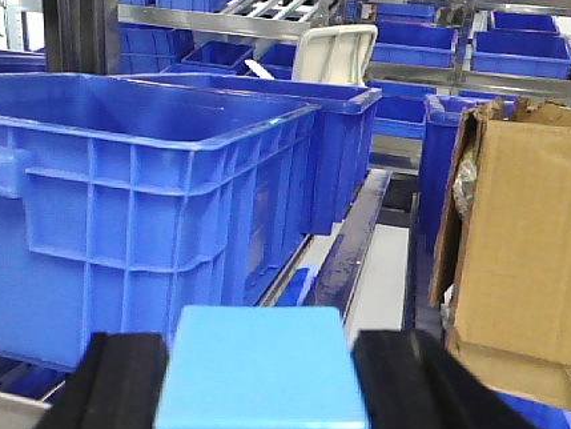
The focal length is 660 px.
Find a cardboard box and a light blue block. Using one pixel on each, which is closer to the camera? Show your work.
Cardboard box: at (563, 263), depth ≈ 44.6 cm
Light blue block: at (261, 428), depth ≈ 8.9 cm
Compare the depths: 8.9 < 44.6
Closer: light blue block
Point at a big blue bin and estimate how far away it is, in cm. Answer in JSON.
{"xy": [21, 215], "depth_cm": 41.9}
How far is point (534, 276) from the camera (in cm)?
45.2
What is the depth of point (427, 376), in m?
0.100
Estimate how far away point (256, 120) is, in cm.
76.4
